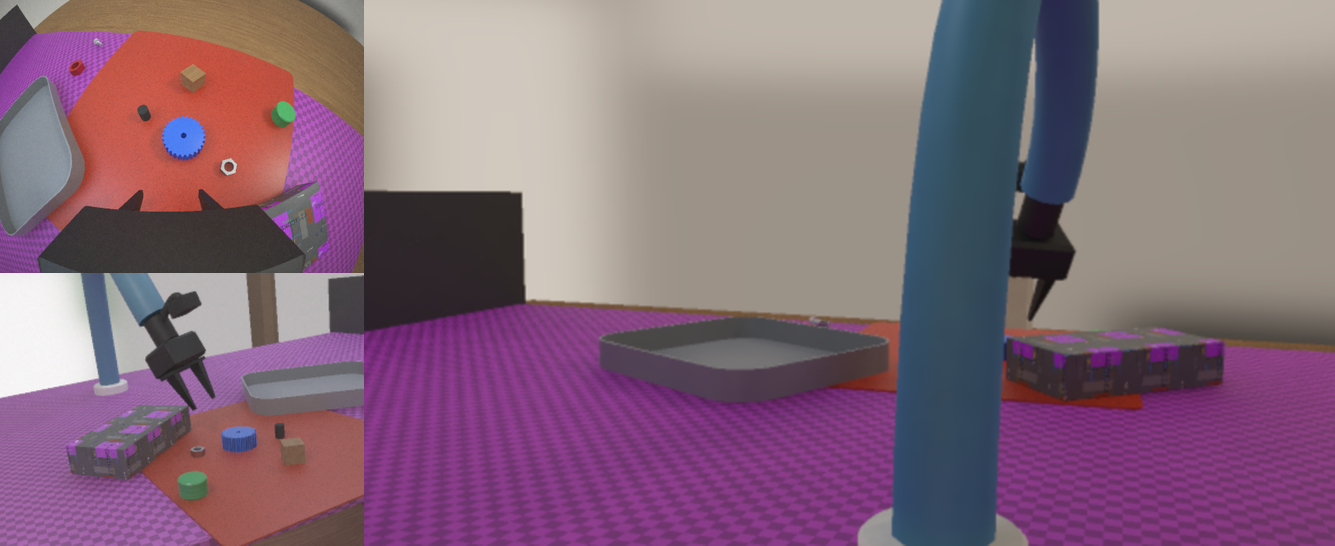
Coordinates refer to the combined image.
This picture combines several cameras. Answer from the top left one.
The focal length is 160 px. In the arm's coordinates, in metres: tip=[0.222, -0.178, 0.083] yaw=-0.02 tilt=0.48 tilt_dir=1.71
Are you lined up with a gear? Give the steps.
Gear: pixel (180, 143)
Spot straight below the gripper: (174, 194)
Gap right in the picture ≈ 0.009 m
Gap up in the picture ≈ 0.059 m
Picture right, in the arm's axes = (cos(yaw), sin(yaw)) = (cos(-0.02), sin(-0.02)) = (1.000, -0.020)
Picture up, in the arm's axes = (-sin(yaw), cos(yaw)) = (0.020, 1.000)
Move = gap right × picture right + gap up × picture up = 0.009 × (1.000, -0.020) + 0.059 × (0.020, 1.000) = (0.010, 0.059) m
Goal = tip + move = (0.222, -0.178) + (0.010, 0.059) = (0.232, -0.119) m
Distance to move = √(0.010² + 0.059²) = 0.060 m
Lined up (within 0.02 m)? 0.060 ≥ 0.02, so no
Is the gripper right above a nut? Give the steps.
Nut: pixel (232, 167)
Spot straight below the gripper: (174, 194)
Gap right in the picture ≈ 0.074 m
Gap up in the picture ≈ 0.030 m
Picture right, in the arm's axes = (cos(yaw), sin(yaw)) = (cos(-0.02), sin(-0.02)) = (1.000, -0.020)
Picture up, in the arm's axes = (-sin(yaw), cos(yaw)) = (0.020, 1.000)
Move = gap right × picture right + gap up × picture up = 0.074 × (1.000, -0.020) + 0.030 × (0.020, 1.000) = (0.075, 0.029) m
Goal = tip + move = (0.222, -0.178) + (0.075, 0.029) = (0.297, -0.149) m
Distance to move = √(0.075² + 0.029²) = 0.080 m
Lined up (within 0.02 m)? 0.080 ≥ 0.02, so no
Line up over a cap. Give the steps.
Cap: pixel (144, 112)
Spot straight below the gripper: (174, 194)
Gap right in the picture ≈ -0.038 m
Gap up in the picture ≈ 0.104 m
Picture right, in the arm's axes = (cos(yaw), sin(yaw)) = (cos(-0.02), sin(-0.02)) = (1.000, -0.020)
Picture up, in the arm's axes = (-sin(yaw), cos(yaw)) = (0.020, 1.000)
Move = gap right × picture right + gap up × picture up = -0.038 × (1.000, -0.020) + 0.104 × (0.020, 1.000) = (-0.036, 0.105) m
Goal = tip + move = (0.222, -0.178) + (-0.036, 0.105) = (0.186, -0.073) m
Distance to move = √((-0.036)² + 0.105²) = 0.111 m
Lined up already (within 0.02 m)? 0.111 ≥ 0.02, so no
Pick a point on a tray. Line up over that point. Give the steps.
Tray: pixel (33, 158)
Spot straight below the gripper: (174, 194)
Gap right in the picture ≈ -0.263 m
Gap up in the picture ≈ 0.042 m
Picture right, in the arm's axes = (cos(yaw), sin(yaw)) = (cos(-0.02), sin(-0.02)) = (1.000, -0.020)
Picture up, in the arm's axes = (-sin(yaw), cos(yaw)) = (0.020, 1.000)
Move = gap right × picture right + gap up × picture up = -0.263 × (1.000, -0.020) + 0.042 × (0.020, 1.000) = (-0.262, 0.047) m
Goal = tip + move = (0.222, -0.178) + (-0.262, 0.047) = (-0.040, -0.131) m
Distance to move = √((-0.262)² + 0.047²) = 0.266 m
Lined up already (within 0.02 m)? 0.266 ≥ 0.02, so no
